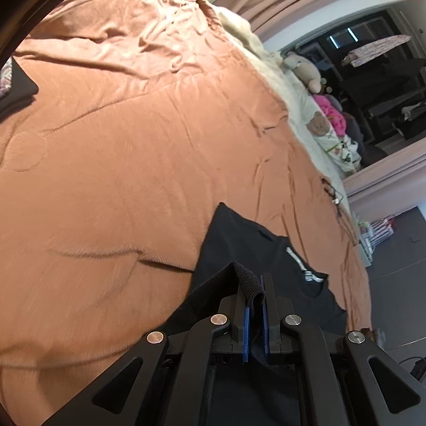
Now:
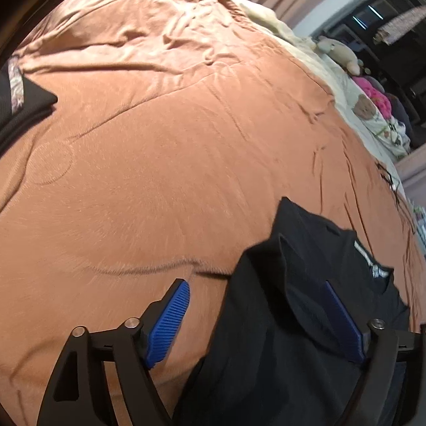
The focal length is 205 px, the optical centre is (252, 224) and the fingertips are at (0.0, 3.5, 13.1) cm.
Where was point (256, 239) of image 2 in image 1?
[192, 237]
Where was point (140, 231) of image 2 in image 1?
[97, 221]
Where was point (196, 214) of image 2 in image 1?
[142, 211]
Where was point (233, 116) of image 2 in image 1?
[185, 125]
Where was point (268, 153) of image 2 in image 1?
[212, 162]
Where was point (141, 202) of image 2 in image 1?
[100, 196]
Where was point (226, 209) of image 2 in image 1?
[168, 209]
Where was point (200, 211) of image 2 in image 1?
[146, 208]
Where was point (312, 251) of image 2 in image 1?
[244, 252]
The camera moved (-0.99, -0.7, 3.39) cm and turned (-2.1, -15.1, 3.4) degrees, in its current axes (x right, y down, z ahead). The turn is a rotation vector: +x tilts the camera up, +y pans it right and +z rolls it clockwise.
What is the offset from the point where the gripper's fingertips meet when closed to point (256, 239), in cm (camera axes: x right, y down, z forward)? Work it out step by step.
Same point in image 1: (192, 237)
Lens distortion: small
Corrected for the turn = (192, 237) rotated by (2.1, 15.1, -3.4) degrees = (248, 231)
Shift in x = 248 - 256 = -8 px, too small to triangulate
Estimated depth ~ 21.0 cm
Right of the camera = (x - centre x) * depth / focal length = (256 - 252) * 21.0 / 205 = 0.4 cm
Down from the camera = (y - centre y) * depth / focal length = (239 - 224) * 21.0 / 205 = 1.5 cm
Offset = (right, down, depth) - fingertips = (0.4, 1.5, 21.0) - (0.0, 3.5, 13.1) = (0.4, -2.0, 7.9) cm
Would the fingertips close on that exact spot? no
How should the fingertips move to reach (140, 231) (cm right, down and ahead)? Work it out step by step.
Same point in image 1: (97, 221)
Lens distortion: too large to triangulate
Estimated depth ~ 14.3 cm
Right of the camera ~ -8.7 cm
Down from the camera ~ 0.5 cm
Offset = (right, down, depth) - fingertips = (-8.7, 0.5, 14.3) - (0.0, 3.5, 13.1) = (-8.7, -3.0, 1.2) cm
Would the fingertips close on that exact spot? no
